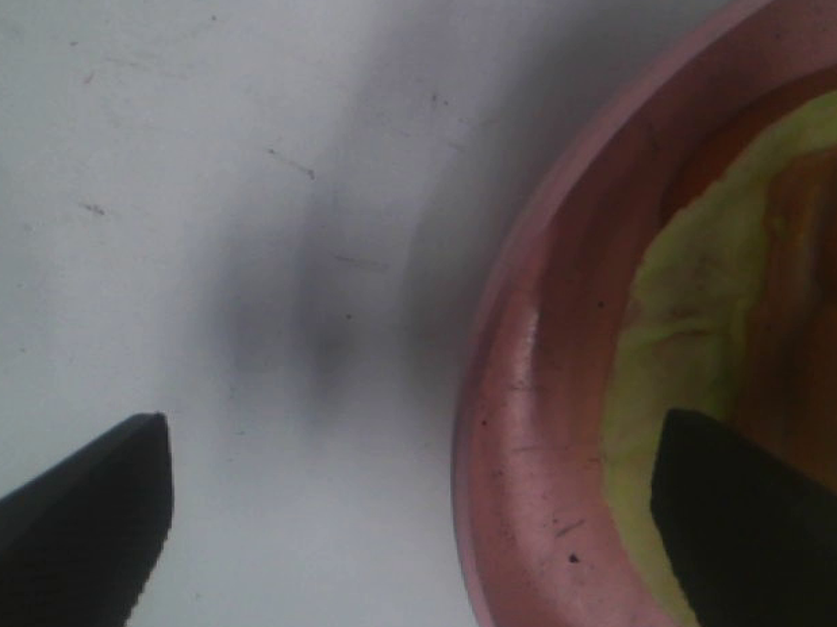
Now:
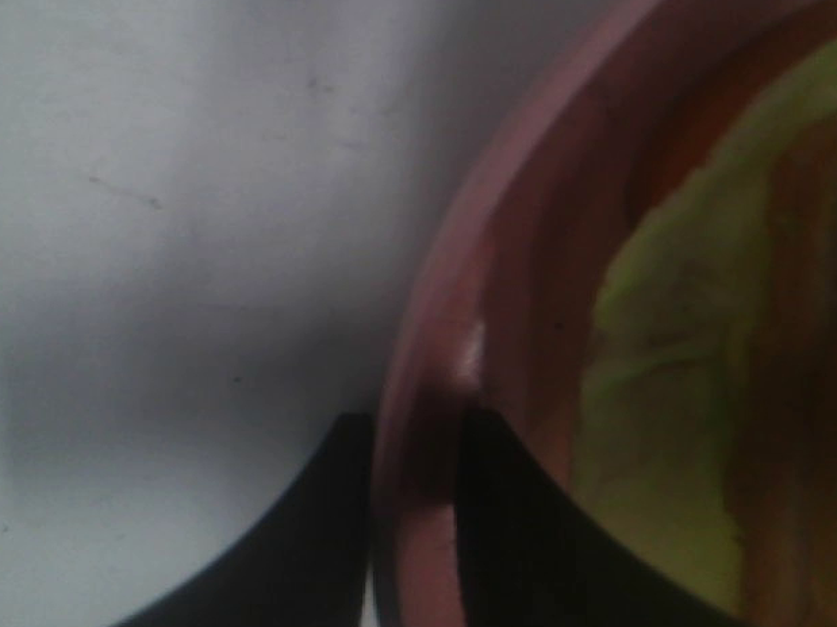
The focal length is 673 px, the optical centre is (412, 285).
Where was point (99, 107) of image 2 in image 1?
[284, 100]
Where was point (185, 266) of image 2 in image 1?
[324, 223]
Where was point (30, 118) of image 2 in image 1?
[236, 102]
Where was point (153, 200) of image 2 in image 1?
[309, 171]
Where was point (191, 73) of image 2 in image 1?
[351, 82]
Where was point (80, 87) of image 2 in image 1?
[273, 84]
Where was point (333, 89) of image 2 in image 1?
[449, 103]
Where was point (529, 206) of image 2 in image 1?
[587, 201]
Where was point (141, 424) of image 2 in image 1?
[271, 342]
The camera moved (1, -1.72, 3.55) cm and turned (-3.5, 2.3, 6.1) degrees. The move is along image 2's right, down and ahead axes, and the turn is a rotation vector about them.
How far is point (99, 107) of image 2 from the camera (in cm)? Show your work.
In image 1: (284, 100)
Lens distortion: small
Corrected for the turn = (284, 100) rotated by (3.5, -2.3, -6.1) degrees = (231, 70)
Disparity in x = 231 − 99 = 132 px
Pixels from centre = 231 − 412 = -181 px
Depth = (focal length × move right − pixels from centre × move ahead) / disparity = (673 × 1 − (-181) × 3.55) / 132 = (673 − (-642.55)) / 132 = 1315.55 / 132 = 10.0 cm
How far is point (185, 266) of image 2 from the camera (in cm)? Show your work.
In image 1: (324, 223)
Lens distortion: small
Corrected for the turn = (324, 223) rotated by (3.5, -2.3, -6.1) degrees = (287, 192)
Disparity in x = 287 − 185 = 102 px
Pixels from centre = 287 − 412 = -125 px
Depth = (focal length × move right − pixels from centre × move ahead) / disparity = (673 × 1 − (-125) × 3.55) / 102 = (673 − (-443.75)) / 102 = 1116.75 / 102 = 10.9 cm
